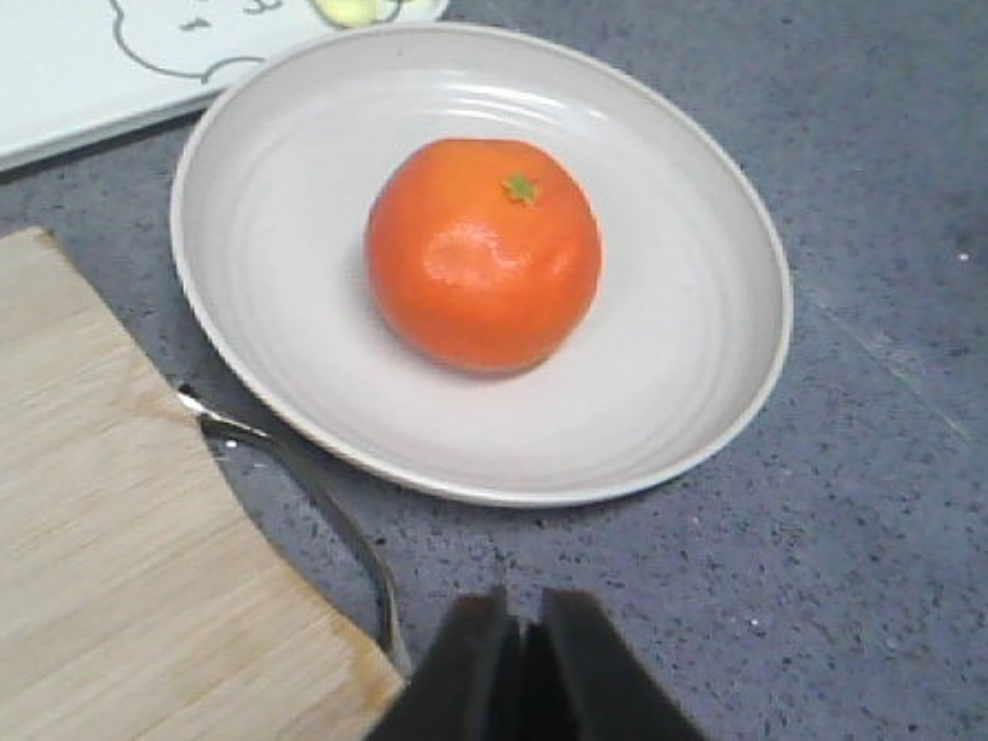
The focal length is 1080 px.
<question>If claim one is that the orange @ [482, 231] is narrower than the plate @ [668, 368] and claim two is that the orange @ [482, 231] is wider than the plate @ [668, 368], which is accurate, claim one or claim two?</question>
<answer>Claim one</answer>
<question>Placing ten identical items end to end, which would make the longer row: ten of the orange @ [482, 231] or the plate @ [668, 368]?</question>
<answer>The plate</answer>
